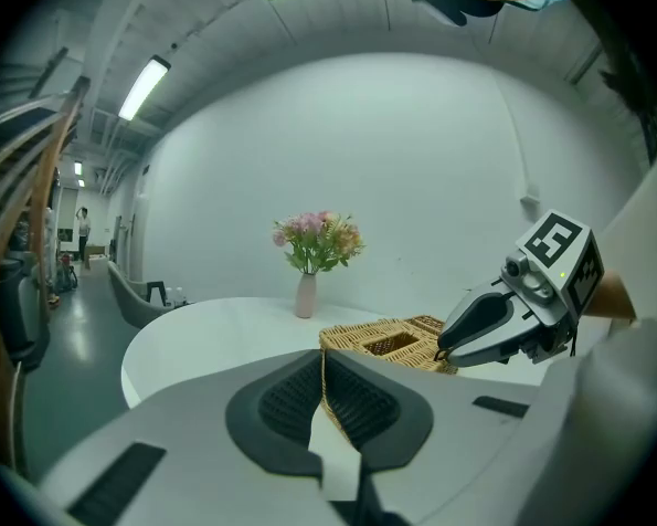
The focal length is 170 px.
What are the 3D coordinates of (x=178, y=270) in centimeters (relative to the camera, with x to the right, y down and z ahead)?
(-112.4, 4.6, 99.4)

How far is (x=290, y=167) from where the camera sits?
0.725 metres

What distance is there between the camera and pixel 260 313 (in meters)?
0.441

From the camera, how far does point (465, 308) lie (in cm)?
17.2

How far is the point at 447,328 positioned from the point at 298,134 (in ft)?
3.136

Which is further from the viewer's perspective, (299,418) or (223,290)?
(223,290)

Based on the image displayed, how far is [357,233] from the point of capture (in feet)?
1.519

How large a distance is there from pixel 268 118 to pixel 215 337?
113.3cm

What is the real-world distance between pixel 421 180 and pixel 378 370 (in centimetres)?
69.8

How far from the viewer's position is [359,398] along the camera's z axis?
0.208ft

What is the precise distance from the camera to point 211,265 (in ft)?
2.871

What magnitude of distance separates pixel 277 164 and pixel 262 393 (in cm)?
91.4

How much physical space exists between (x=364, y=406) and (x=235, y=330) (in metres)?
0.357

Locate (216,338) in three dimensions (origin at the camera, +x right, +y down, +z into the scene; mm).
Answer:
(-223, 151, 278)

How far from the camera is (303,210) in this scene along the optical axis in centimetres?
70.1

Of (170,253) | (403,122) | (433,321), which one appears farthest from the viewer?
(170,253)

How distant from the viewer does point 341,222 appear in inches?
17.24

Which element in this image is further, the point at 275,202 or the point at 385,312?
the point at 275,202

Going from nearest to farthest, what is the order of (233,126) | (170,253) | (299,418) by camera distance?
(299,418)
(233,126)
(170,253)

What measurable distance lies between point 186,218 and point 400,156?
1.380 meters

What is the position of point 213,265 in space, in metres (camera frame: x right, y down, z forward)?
(-0.677, 0.013, 0.868)

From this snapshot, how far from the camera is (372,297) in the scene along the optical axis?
0.614 m
